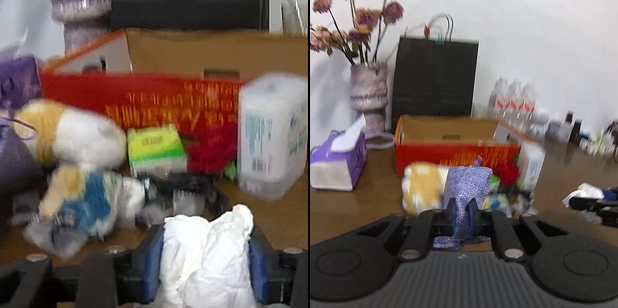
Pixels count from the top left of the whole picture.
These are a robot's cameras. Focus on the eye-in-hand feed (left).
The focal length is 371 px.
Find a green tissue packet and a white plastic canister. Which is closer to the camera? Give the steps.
Green tissue packet: at (156, 147), depth ≈ 32.8 cm
White plastic canister: at (273, 134), depth ≈ 26.2 cm
Comparison: 26.2 < 32.8
Closer: white plastic canister
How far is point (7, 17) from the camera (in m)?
0.798
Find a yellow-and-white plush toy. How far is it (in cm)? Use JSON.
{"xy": [77, 131], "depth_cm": 30.9}
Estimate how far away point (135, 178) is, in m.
0.308
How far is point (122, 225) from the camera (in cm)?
25.9
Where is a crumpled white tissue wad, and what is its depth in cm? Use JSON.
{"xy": [203, 276], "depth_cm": 10.7}
